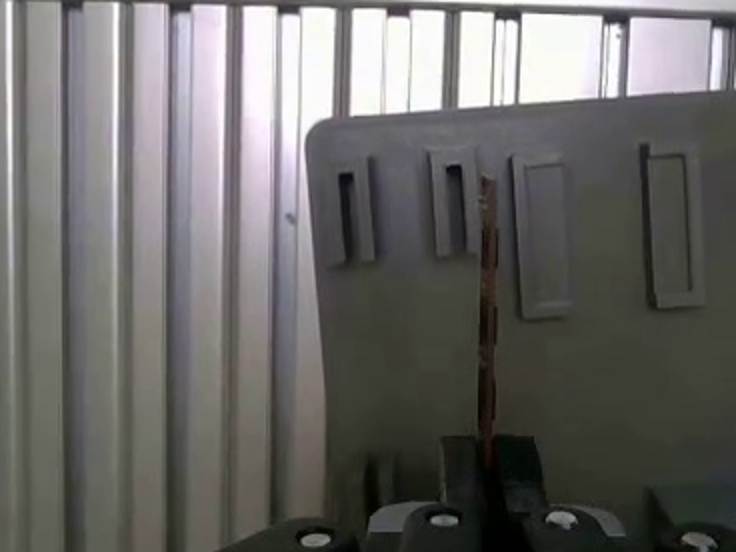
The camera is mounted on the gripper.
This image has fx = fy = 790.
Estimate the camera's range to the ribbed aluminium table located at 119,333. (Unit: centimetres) 30.4 centimetres
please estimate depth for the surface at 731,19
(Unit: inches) 10.7 inches
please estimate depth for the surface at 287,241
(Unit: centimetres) 29.5 centimetres
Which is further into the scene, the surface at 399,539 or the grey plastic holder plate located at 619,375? the grey plastic holder plate located at 619,375
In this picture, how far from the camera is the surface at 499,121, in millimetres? 273 millimetres
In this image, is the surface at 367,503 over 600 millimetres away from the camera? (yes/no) no
